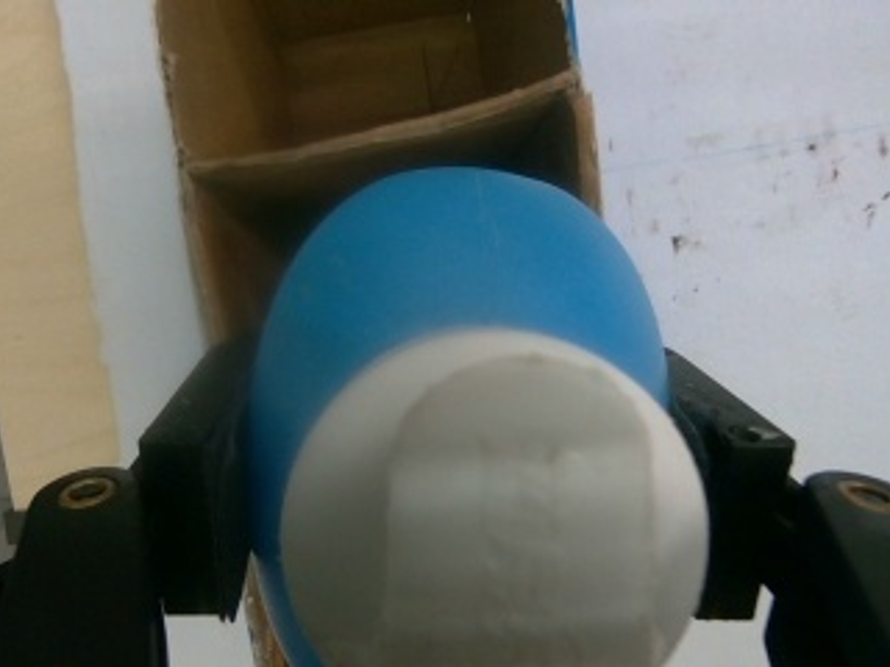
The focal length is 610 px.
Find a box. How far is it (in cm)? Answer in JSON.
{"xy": [332, 93], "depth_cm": 30.5}
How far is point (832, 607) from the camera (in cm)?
6.1
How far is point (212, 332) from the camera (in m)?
0.154
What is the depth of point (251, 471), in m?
0.083
